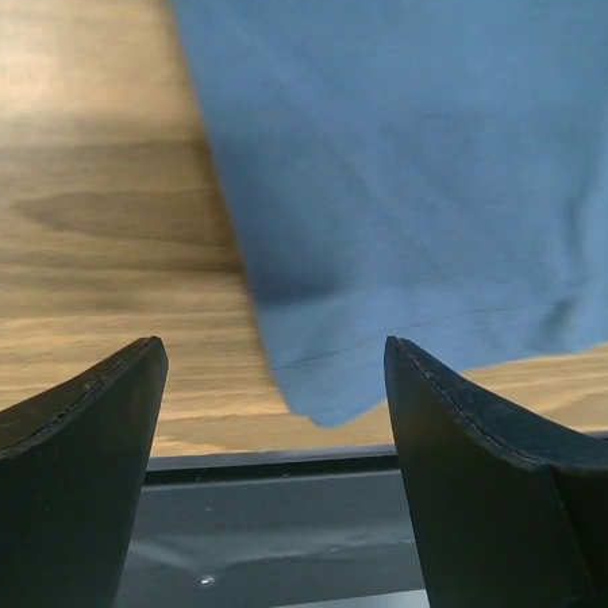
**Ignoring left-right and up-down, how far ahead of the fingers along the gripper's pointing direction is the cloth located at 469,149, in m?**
0.041 m

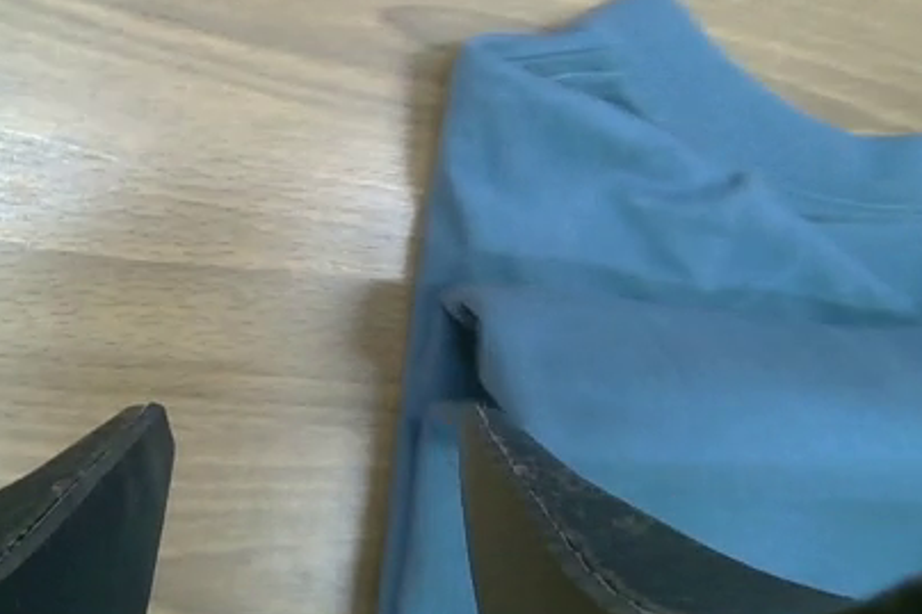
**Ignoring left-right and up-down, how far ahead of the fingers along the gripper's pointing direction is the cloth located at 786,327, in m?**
0.071 m

